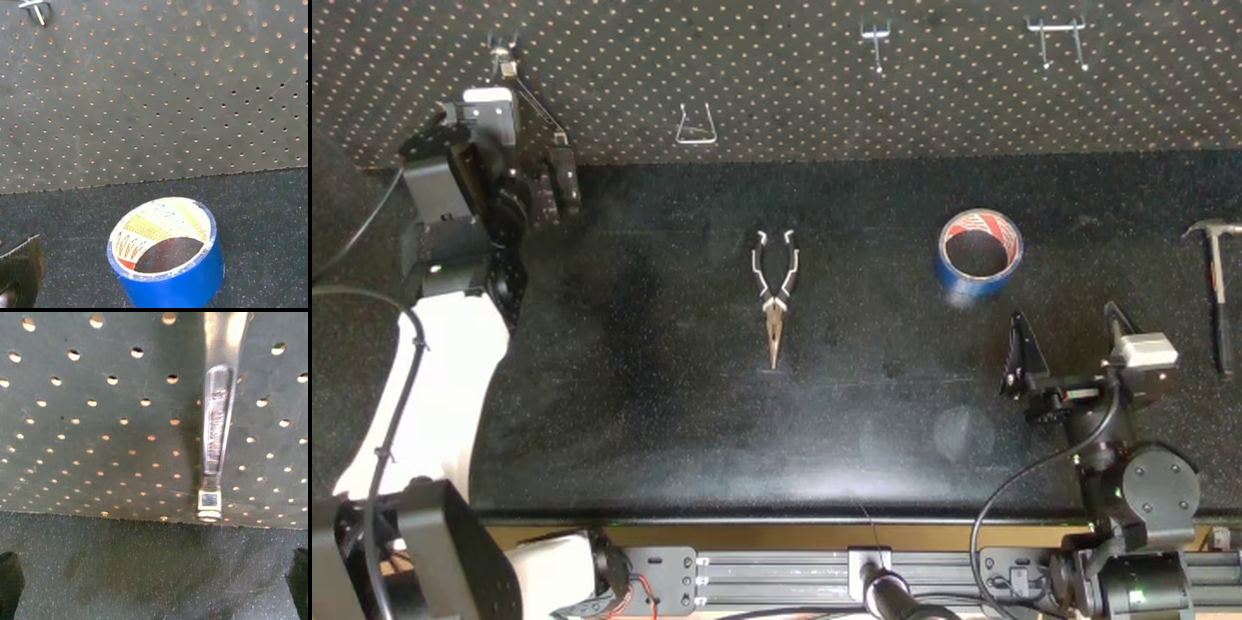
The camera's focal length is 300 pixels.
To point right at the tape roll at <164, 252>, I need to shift 1.9 cm to the left and 15.1 cm down.
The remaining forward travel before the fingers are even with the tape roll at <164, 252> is 13.0 cm.
